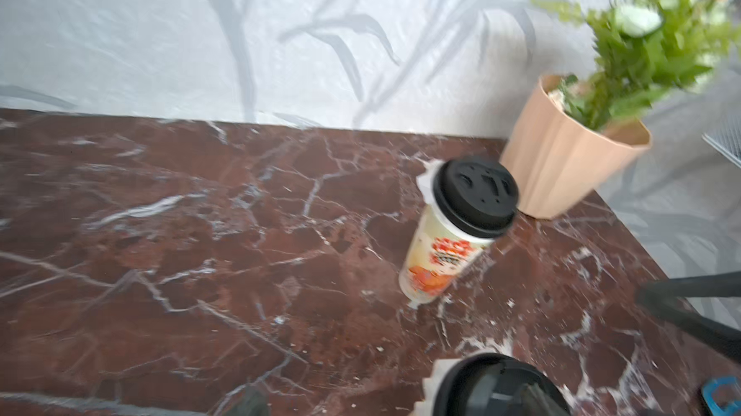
What lateral correction lines the TCP up with the black lid near [474, 185], in mm?
right 79
Quick check: fingertips to the black lid near [474, 185], along the approach axis, how far, in mm?
197
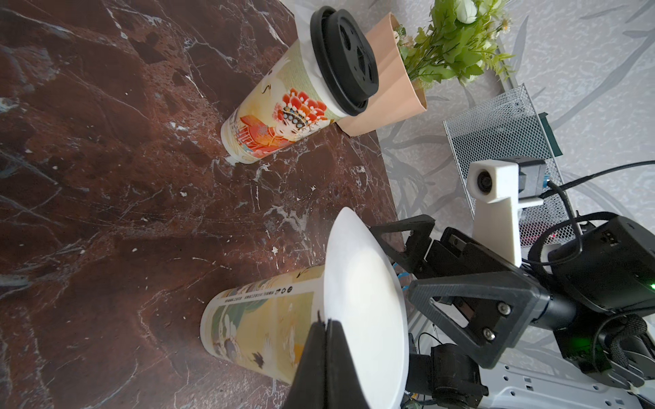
What lateral correction lines the TCP up with the black lid, in mm?
right 13
Quick check: fingertips to the black lid, along the approach axis, how far, in mm?
153
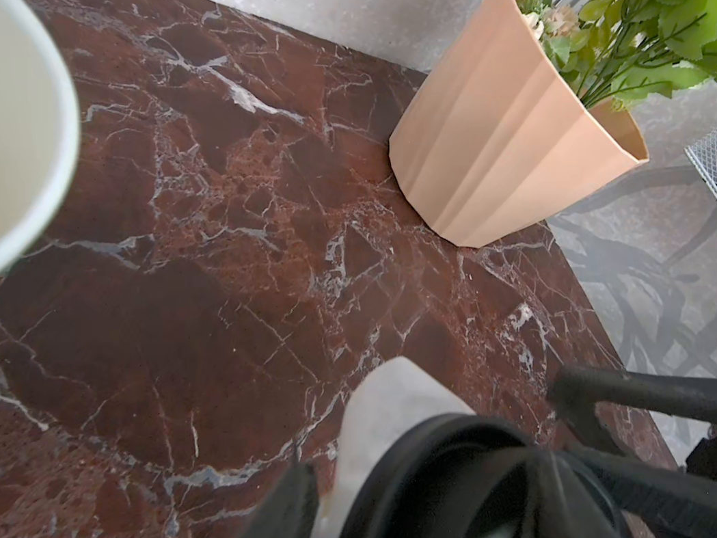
What lateral correction lines the TCP up with the peach plant pot near [500, 151], in mm?
right 64
Quick check: fingertips to the peach plant pot near [500, 151], along the approach axis, how far, in mm?
294
